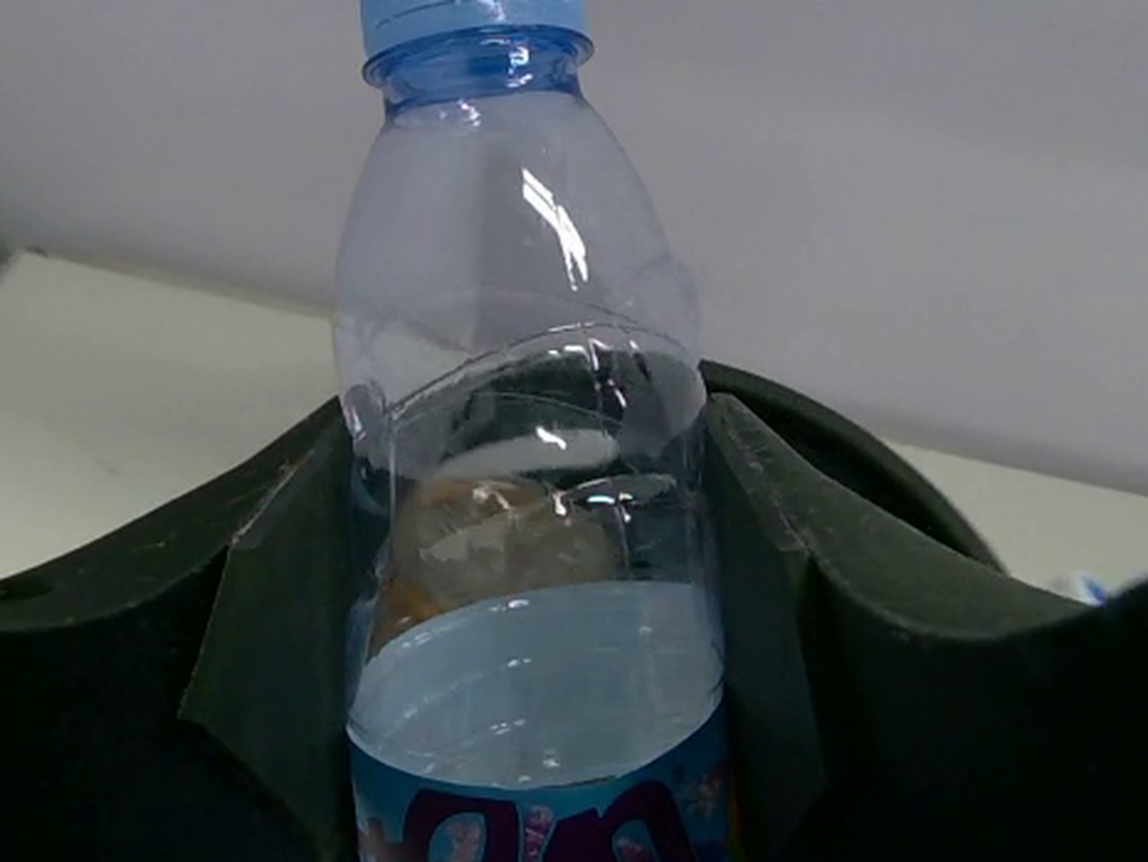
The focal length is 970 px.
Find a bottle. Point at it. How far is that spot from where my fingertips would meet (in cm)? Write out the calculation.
Where the fingertips would meet: pixel (541, 410), depth ≈ 14.9 cm
Bottle: pixel (536, 734), depth ≈ 10.2 cm
Ahead = object depth - fingertip depth = 10.2 - 14.9 = -4.7 cm
Right of the fingertips ≈ 0.1 cm
Down from the fingertips ≈ 2.9 cm
Distance = √(ahead² + right² + down²) = √((-4.7)² + 0.1² + 2.9²) = 5.5 cm
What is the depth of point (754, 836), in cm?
10.7
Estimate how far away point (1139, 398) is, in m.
0.540
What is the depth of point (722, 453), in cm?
11.8
